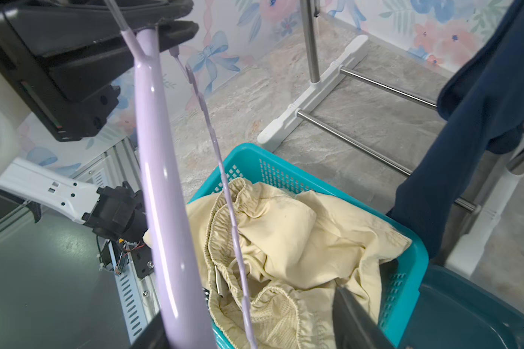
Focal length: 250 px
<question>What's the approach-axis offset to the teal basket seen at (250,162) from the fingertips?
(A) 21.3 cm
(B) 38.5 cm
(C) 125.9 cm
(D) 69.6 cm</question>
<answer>(B) 38.5 cm</answer>
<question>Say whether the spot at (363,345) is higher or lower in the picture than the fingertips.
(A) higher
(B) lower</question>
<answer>(B) lower</answer>
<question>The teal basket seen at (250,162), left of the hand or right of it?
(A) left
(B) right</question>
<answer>(A) left</answer>
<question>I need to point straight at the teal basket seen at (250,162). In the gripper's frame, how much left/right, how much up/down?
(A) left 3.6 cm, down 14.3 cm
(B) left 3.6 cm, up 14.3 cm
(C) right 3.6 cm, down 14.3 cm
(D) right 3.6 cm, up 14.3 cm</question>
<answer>(A) left 3.6 cm, down 14.3 cm</answer>
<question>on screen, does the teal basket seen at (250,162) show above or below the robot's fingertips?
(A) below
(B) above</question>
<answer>(B) above</answer>
